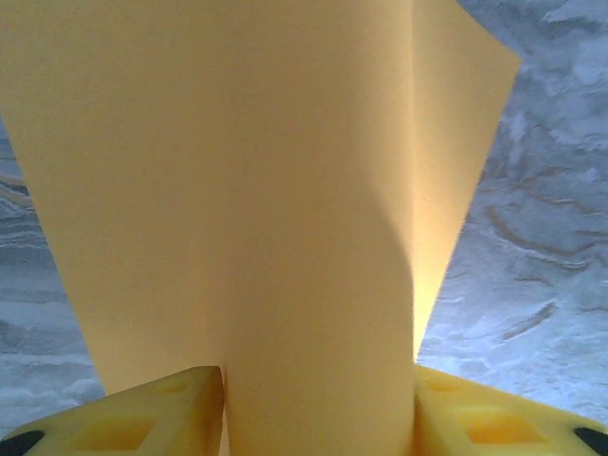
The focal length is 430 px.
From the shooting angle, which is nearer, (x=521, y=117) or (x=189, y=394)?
(x=189, y=394)

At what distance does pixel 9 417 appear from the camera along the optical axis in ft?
0.379

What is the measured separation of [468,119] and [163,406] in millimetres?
112

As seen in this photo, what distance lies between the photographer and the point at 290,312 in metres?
0.076

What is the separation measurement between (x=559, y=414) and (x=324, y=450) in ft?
0.125

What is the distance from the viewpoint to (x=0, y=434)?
0.380 feet

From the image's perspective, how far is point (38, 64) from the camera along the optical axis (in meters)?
0.094

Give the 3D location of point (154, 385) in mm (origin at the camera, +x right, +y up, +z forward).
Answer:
(-28, -29, 79)

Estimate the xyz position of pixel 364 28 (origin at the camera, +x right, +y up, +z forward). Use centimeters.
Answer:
(1.1, 3.6, 7.6)

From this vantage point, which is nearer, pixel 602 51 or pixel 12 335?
pixel 12 335

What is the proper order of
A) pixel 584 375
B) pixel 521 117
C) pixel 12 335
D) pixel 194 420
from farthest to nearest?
1. pixel 584 375
2. pixel 521 117
3. pixel 12 335
4. pixel 194 420

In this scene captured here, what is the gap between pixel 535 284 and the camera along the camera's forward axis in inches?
6.04

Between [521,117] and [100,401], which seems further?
[521,117]

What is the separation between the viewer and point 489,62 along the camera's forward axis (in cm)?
12.7

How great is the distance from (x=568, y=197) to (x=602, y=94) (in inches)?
1.39

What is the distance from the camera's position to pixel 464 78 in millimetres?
123

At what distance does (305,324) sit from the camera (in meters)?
0.075

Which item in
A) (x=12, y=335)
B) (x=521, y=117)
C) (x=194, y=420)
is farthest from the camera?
(x=521, y=117)

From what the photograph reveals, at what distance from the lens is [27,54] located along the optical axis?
0.093 metres

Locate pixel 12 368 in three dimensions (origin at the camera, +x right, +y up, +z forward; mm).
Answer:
(-79, -38, 113)

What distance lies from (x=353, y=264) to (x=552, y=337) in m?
0.126

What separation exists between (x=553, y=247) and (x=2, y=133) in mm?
172
